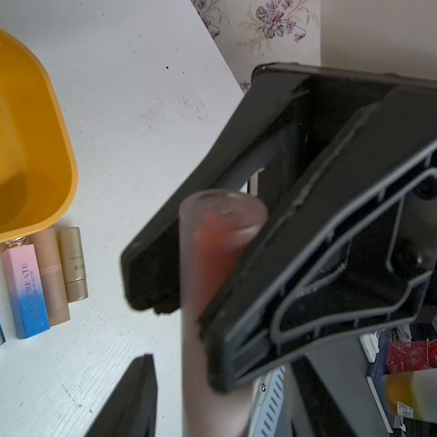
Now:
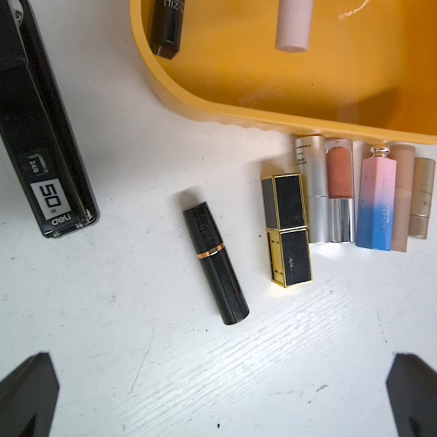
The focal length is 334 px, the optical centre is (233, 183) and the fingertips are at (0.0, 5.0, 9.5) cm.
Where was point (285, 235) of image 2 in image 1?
out of view
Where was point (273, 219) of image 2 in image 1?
out of view
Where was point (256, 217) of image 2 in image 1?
out of view
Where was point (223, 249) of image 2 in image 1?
out of view
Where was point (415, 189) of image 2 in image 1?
[64, 259]
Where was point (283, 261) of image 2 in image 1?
out of view
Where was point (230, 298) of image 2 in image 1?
out of view
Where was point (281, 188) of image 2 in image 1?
out of view
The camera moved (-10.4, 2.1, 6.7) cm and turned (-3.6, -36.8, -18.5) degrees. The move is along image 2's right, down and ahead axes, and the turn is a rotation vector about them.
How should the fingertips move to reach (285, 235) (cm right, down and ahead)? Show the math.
In image 1: out of view, so can't triangulate
Depth ≈ 23.5 cm
Right of the camera ≈ 3.7 cm
Down from the camera ≈ 3.4 cm
Offset = (right, down, depth) − fingertips = (3.7, 3.4, 23.5) − (0.0, 5.0, 9.5) = (3.7, -1.6, 14.0) cm
Would closing now pinch that exact spot? no
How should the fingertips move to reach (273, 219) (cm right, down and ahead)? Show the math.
In image 1: out of view, so can't triangulate
Depth ≈ 24.0 cm
Right of the camera ≈ 2.9 cm
Down from the camera ≈ 2.4 cm
Offset = (right, down, depth) − fingertips = (2.9, 2.4, 24.0) − (0.0, 5.0, 9.5) = (2.9, -2.6, 14.5) cm
Would closing now pinch that exact spot? no
